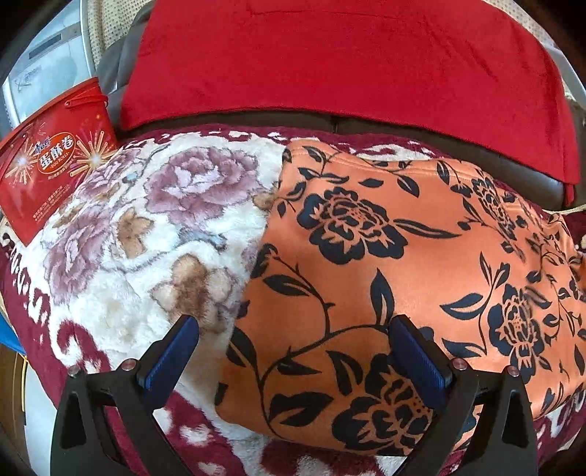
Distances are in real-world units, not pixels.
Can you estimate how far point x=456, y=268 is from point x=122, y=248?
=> ~253 mm
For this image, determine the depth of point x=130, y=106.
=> 334 mm or so.
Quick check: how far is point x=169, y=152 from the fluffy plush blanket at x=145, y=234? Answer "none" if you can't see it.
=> Around 144 mm.
